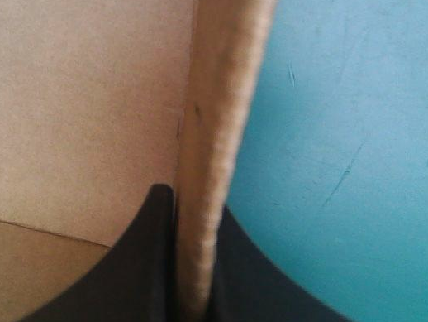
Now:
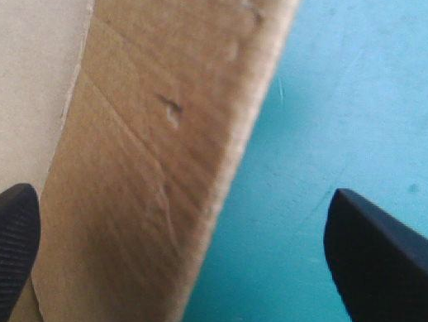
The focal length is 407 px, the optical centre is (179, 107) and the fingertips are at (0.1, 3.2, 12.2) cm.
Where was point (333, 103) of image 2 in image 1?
[342, 84]
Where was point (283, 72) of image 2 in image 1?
[292, 58]
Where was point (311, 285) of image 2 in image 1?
[339, 265]
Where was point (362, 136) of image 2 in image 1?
[374, 114]
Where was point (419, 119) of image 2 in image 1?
out of view
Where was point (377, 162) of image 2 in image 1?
[391, 138]
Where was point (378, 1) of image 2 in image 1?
out of view
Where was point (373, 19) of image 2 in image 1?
[372, 1]
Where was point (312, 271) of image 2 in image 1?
[340, 252]
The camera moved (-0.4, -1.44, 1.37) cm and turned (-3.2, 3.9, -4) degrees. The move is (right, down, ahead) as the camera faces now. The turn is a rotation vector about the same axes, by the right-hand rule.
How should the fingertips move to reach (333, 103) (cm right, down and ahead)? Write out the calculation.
In image 1: (342, 84)
Lens distortion: small
Without the rotation = (342, 84) rotated by (3.2, -3.9, 4) degrees = (313, 72)
Shift in y = 72 - 103 = -31 px
Pixels from centre = 72 - 107 = -35 px
Depth = (focal length * move down - pixels from centre * move ahead) / shift = (407 * (-1.44) - (-35) * 1.37) / (-31) = (-586.08 - (-47.95)) / (-31) = -538.13 / (-31) = 17.4 cm
Right of the camera = (x - centre x) * depth / focal length = (333 - 179) * 17.4 / 407 = 6.6 cm
Down from the camera = (y - centre y) * depth / focal length = (103 - 107) * 17.4 / 407 = -0.2 cm
Offset = (right, down, depth) - fingertips = (6.6, -0.2, 17.4) - (0.1, 3.2, 12.2) = (6.5, -3.4, 5.2) cm
Between the fingers? no
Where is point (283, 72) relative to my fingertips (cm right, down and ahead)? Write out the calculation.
In image 1: (292, 58)
Lens distortion: small
Without the rotation = (292, 58) rotated by (3.2, -3.9, 4) degrees = (267, 43)
Shift in y = 43 - 72 = -29 px
Pixels from centre = 43 - 107 = -64 px
Depth = (focal length * move down - pixels from centre * move ahead) / shift = (407 * (-1.44) - (-64) * 1.37) / (-29) = (-586.08 - (-87.68)) / (-29) = -498.4 / (-29) = 17.2 cm
Right of the camera = (x - centre x) * depth / focal length = (283 - 179) * 17.2 / 407 = 4.4 cm
Down from the camera = (y - centre y) * depth / focal length = (72 - 107) * 17.2 / 407 = -1.5 cm
Offset = (right, down, depth) - fingertips = (4.4, -1.5, 17.2) - (0.1, 3.2, 12.2) = (4.3, -4.7, 5.0) cm
Between the fingers? no
